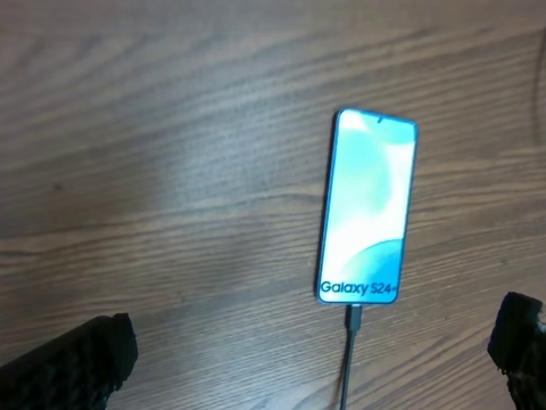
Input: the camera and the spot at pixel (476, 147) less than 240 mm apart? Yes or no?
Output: No.
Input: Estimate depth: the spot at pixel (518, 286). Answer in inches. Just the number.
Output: 14.1
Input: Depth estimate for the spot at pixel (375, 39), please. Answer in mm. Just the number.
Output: 301
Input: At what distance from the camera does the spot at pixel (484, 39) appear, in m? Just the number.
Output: 0.330
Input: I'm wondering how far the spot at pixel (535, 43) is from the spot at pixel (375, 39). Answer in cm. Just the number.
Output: 18.2
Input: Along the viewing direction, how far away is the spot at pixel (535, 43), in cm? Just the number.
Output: 34.6
